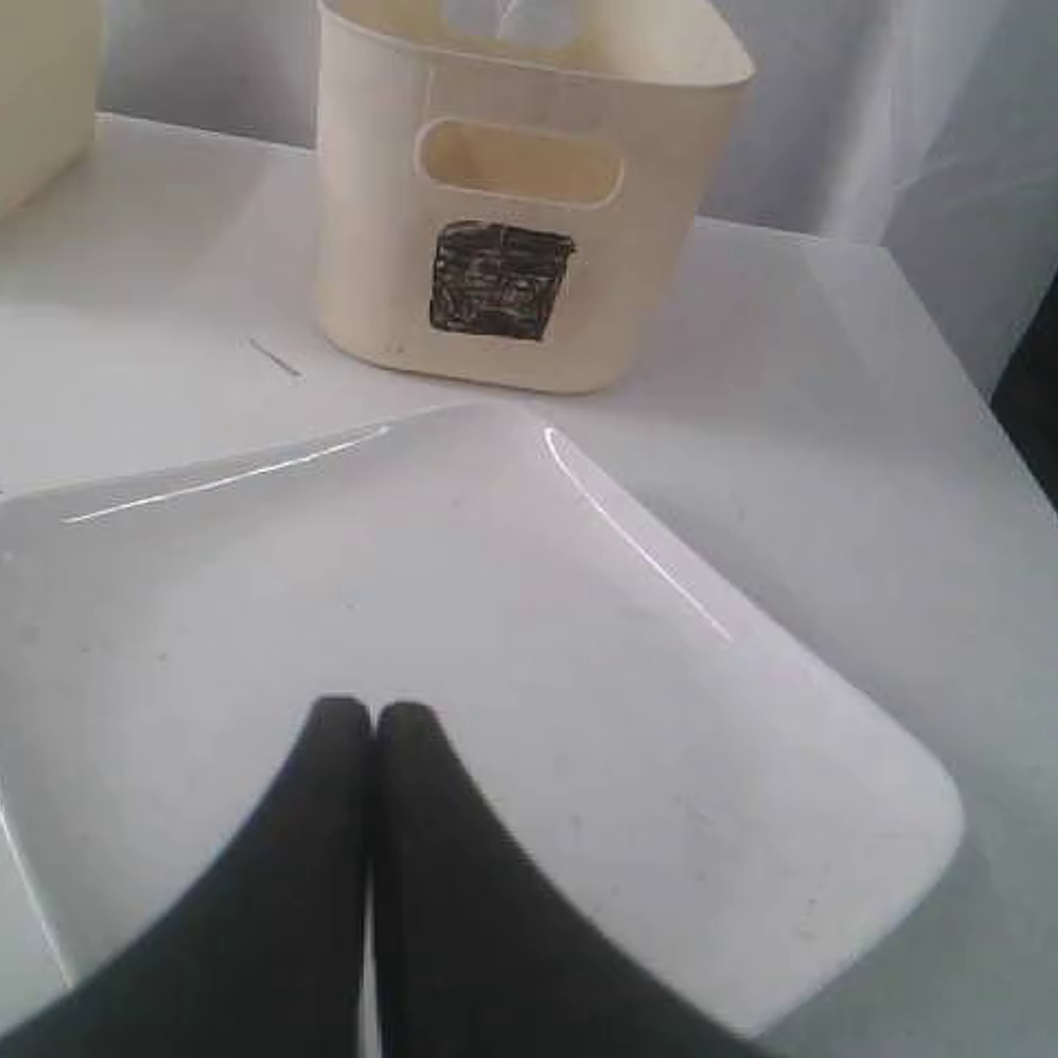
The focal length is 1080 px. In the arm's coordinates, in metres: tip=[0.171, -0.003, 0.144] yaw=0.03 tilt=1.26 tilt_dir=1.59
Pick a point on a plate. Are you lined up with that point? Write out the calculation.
Plate: at (441, 571)
Where the gripper would land if lowered vertically: below the picture
Error right in the picture ≈ 0.035 m
Error up in the picture ≈ 0.206 m
Picture right, in the arm's axes = (cos(yaw), sin(yaw)) = (cos(0.03), sin(0.03)) = (1.000, 0.030)
Picture up, in the arm's axes = (-sin(yaw), cos(yaw)) = (-0.030, 1.000)
Move = error right × picture right + error up × picture up = 0.035 × (1.000, 0.030) + 0.206 × (-0.030, 1.000) = (0.029, 0.207) m
New position = tip + move = (0.171, -0.003) + (0.029, 0.207) = (0.200, 0.204) m
Distance to move = √(0.029² + 0.207²) = 0.209 m
Lined up (within 0.02 m)? 0.209 ≥ 0.02, so no
